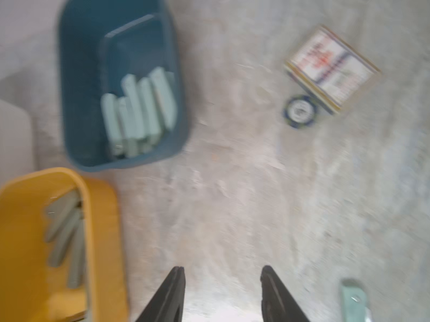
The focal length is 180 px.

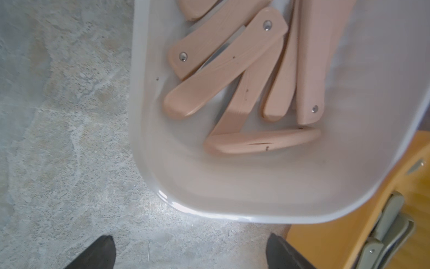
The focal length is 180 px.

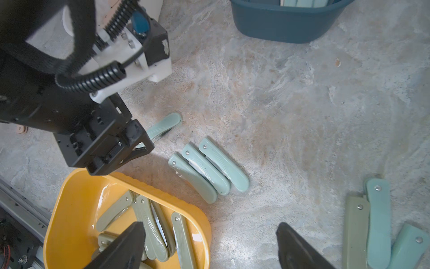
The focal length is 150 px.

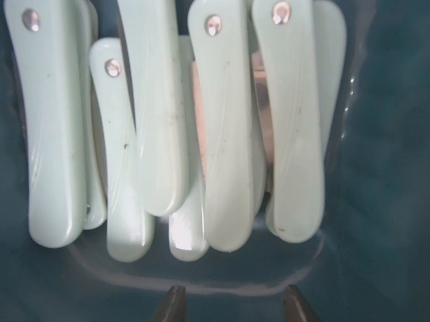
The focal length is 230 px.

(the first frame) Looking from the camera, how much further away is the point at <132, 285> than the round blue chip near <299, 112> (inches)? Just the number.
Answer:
1.5
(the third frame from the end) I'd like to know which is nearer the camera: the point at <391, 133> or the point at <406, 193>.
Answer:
point at <391, 133>
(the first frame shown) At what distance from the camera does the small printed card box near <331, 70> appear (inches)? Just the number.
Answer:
8.5
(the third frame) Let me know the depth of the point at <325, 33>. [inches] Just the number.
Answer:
8.9
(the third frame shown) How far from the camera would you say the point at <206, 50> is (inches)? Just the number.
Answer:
10.8
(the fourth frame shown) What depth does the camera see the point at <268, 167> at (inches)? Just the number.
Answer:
4.1
